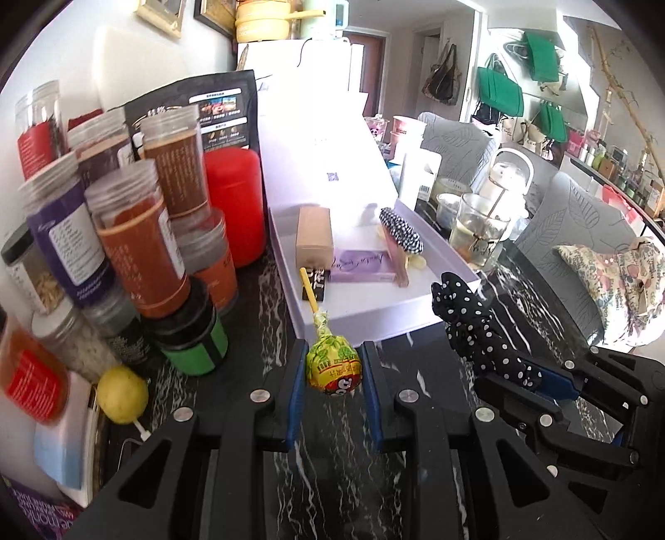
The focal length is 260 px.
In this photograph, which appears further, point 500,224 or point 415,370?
point 500,224

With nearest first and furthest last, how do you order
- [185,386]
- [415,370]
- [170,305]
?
[170,305] → [185,386] → [415,370]

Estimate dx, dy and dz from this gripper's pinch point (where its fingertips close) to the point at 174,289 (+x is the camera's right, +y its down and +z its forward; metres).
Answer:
(-0.126, -0.028, 0.047)

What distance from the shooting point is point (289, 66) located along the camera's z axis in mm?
715

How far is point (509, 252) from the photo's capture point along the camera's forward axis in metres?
0.436

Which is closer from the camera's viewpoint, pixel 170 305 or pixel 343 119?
pixel 170 305

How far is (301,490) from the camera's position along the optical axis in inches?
6.18

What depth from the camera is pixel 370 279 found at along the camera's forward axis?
333mm

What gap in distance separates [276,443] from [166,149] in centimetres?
22.6

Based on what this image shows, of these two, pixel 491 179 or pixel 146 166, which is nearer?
pixel 146 166

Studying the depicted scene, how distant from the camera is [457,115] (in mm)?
1567

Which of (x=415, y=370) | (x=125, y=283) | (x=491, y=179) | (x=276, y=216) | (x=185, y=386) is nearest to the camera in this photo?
(x=125, y=283)

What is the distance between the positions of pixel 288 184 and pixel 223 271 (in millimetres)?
192

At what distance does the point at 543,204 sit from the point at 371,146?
0.531 metres

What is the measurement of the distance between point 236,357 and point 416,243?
269 mm

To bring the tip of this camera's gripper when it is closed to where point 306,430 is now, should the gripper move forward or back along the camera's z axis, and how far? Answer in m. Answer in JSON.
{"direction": "forward", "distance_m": 0.068}

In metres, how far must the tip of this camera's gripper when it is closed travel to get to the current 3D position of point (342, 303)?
0.177

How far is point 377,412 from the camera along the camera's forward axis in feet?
0.244

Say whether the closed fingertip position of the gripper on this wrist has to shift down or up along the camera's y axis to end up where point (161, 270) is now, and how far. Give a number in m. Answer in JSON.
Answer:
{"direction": "up", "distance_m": 0.043}

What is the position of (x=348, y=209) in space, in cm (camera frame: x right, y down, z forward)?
(2.9, -11.8, 40.6)

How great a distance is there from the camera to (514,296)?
13.46 inches

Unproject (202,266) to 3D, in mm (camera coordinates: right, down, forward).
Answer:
(-127, -15, 230)

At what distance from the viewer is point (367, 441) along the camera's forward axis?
194mm

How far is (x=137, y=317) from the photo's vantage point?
7.20 inches

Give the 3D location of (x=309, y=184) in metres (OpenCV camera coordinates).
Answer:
(-0.035, -0.154, 0.384)

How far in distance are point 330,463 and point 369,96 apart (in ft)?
13.806

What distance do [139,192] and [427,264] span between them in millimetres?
369
